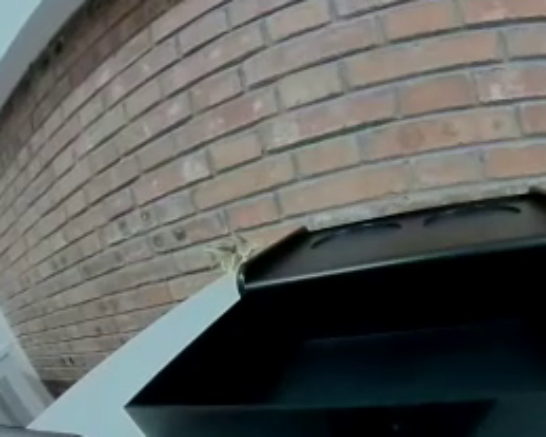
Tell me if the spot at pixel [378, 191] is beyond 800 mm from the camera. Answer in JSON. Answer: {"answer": false}
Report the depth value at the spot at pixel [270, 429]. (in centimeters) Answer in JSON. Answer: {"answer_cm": 11.3}
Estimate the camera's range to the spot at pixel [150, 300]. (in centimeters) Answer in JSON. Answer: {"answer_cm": 83.9}
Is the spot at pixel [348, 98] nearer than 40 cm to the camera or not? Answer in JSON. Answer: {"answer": false}
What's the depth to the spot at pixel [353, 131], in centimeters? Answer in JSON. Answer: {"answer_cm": 51.1}
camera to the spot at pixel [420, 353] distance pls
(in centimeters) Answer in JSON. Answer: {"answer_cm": 17.1}
